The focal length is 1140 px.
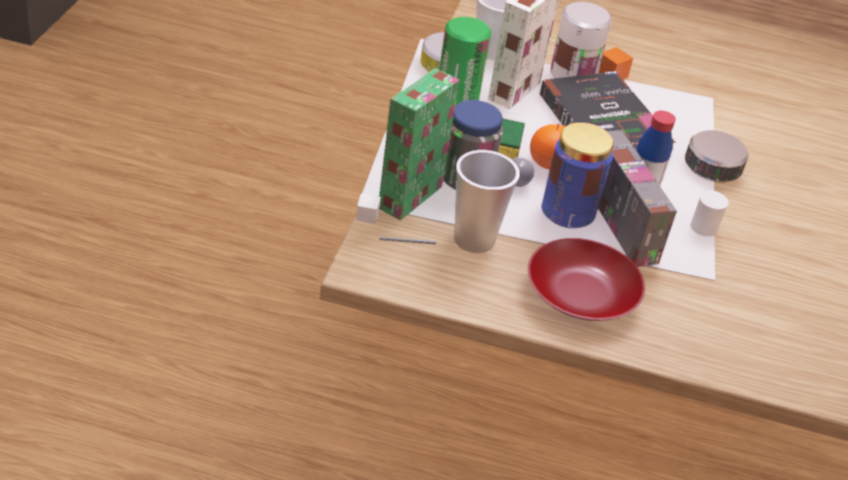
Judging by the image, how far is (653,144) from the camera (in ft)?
4.819

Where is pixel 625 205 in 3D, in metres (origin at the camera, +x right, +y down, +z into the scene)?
(0.256, -0.044, 1.453)

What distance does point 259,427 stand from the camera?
6.706 feet

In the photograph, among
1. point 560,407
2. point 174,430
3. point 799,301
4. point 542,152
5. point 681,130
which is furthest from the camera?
point 560,407

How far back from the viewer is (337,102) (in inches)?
111.64

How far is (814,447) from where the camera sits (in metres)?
2.164

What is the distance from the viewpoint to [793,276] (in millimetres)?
1478

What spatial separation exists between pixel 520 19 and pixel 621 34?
36.2 cm

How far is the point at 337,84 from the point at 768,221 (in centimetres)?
154.8

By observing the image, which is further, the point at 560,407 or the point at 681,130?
the point at 560,407

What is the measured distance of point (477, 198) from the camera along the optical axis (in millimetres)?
1367

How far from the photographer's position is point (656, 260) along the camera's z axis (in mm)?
1452

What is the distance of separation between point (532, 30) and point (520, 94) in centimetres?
11.1

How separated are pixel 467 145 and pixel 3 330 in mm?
1122

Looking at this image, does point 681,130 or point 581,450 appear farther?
point 581,450

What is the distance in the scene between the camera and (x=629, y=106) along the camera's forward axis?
1.682 m

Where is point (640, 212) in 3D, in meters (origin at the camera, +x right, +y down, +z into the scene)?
(0.268, -0.034, 1.416)
